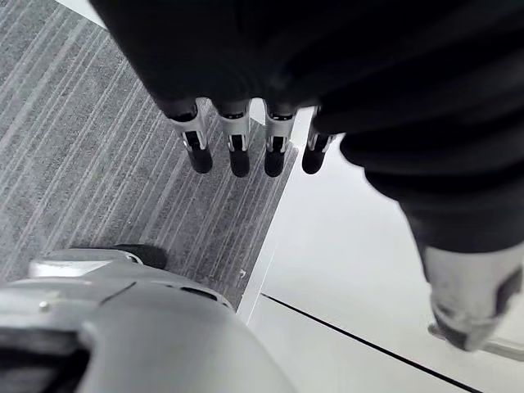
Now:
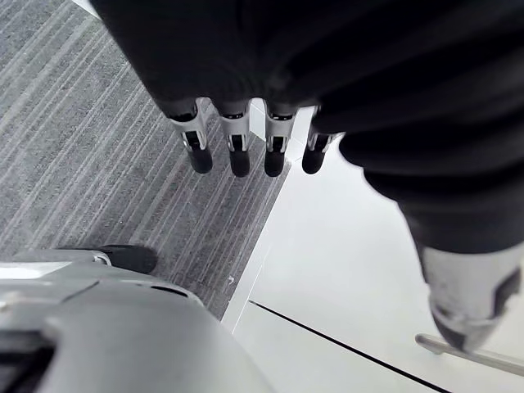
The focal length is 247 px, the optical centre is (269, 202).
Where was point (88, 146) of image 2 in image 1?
[92, 149]
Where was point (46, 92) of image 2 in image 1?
[47, 100]
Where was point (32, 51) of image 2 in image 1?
[30, 60]
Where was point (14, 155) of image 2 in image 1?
[22, 165]
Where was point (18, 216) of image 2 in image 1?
[31, 223]
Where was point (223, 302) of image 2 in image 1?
[237, 296]
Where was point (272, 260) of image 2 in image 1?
[281, 252]
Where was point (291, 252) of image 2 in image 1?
[299, 242]
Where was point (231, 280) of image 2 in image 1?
[243, 273]
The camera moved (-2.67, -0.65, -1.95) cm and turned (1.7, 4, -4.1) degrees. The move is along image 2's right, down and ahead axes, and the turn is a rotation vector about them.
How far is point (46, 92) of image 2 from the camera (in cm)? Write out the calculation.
In image 1: (47, 100)
Lens distortion: small
Corrected for the turn = (47, 100) rotated by (-1.7, -4, 4.1) degrees = (25, 85)
Shift in x = 25 - 46 = -21 px
Pixels from centre = 25 - 269 = -244 px
Depth = (focal length × move right - pixels from centre × move ahead) / shift = (247 × (-2.67) - (-244) × (-1.95)) / (-21) = (-659.49 - 475.8) / (-21) = -1135.29 / (-21) = 54.1 cm
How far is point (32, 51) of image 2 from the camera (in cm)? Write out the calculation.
In image 1: (30, 60)
Lens distortion: too large to triangulate
Depth ≈ 53.6 cm
